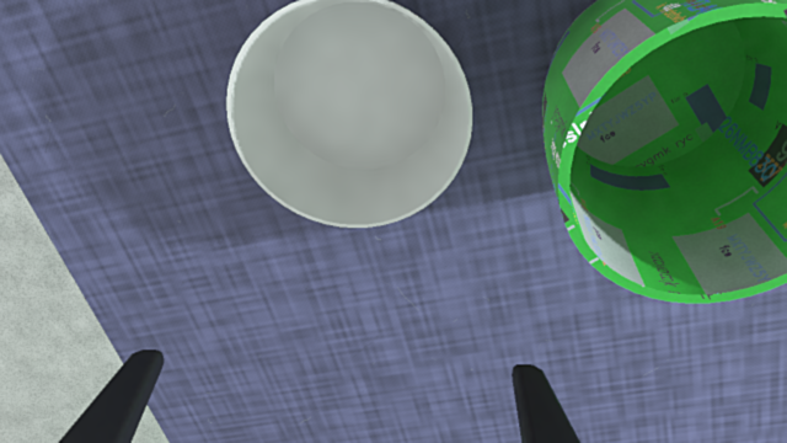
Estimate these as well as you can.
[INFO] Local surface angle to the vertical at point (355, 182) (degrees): 15
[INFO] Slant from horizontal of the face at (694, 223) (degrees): 86
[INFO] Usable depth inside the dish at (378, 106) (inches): 1.1
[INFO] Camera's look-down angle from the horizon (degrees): 60
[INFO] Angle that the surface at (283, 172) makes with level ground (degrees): 77
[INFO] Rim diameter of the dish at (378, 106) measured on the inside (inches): 2.7
